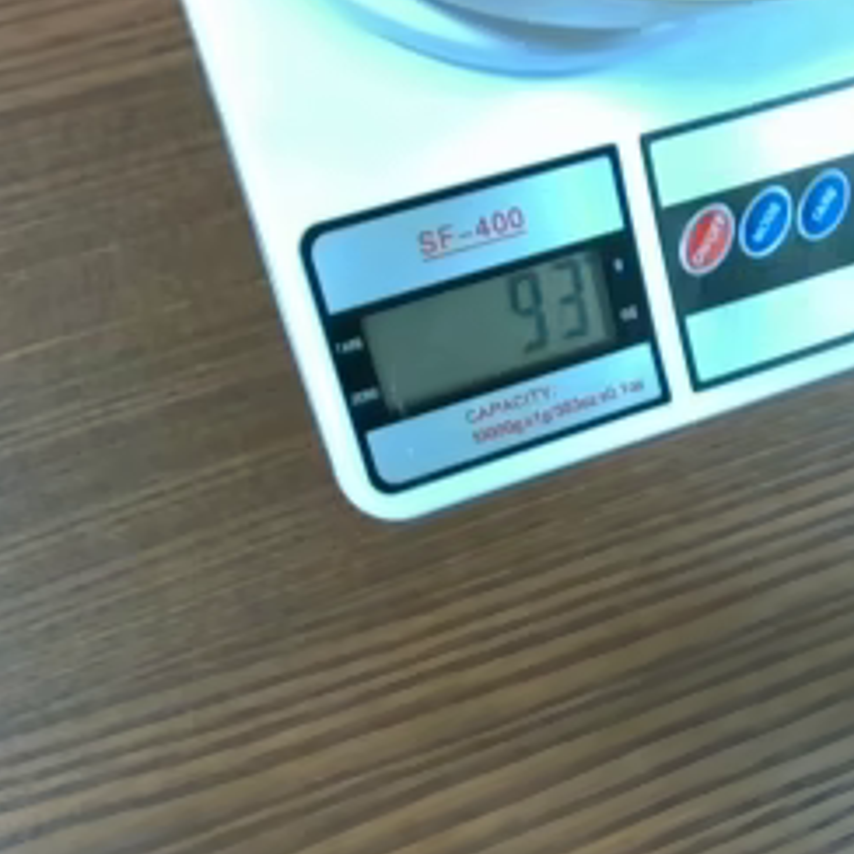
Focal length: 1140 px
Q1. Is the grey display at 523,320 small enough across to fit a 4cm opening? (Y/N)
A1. Y

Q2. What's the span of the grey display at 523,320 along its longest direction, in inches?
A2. Approximately 2.0in.

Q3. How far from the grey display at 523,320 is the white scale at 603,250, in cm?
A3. Somewhere around 2.2cm.

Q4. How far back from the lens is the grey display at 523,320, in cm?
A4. Its depth is about 23.4cm.

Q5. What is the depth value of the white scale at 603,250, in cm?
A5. Depth: 23.6cm.

